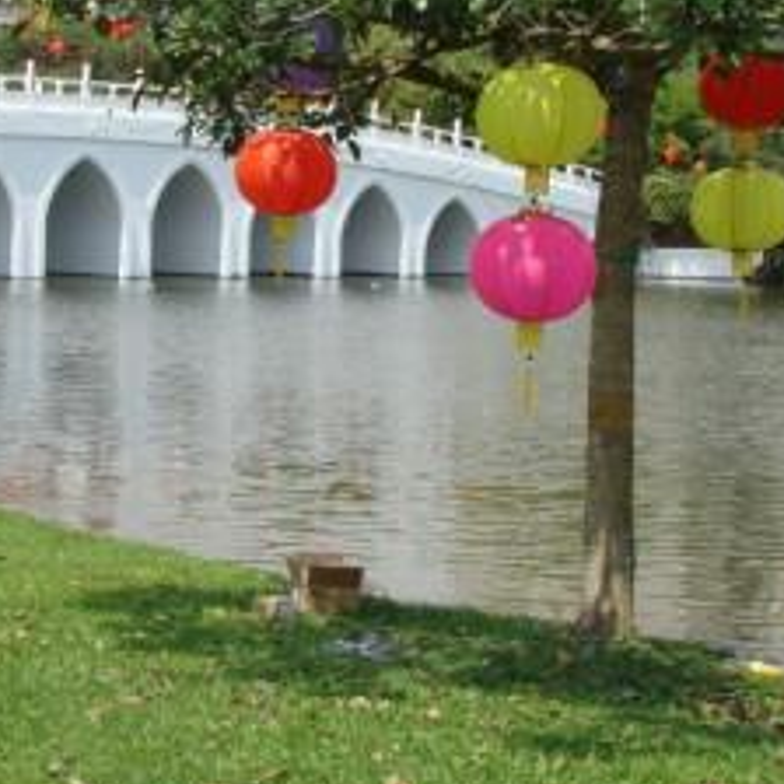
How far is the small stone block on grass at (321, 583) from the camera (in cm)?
825.0
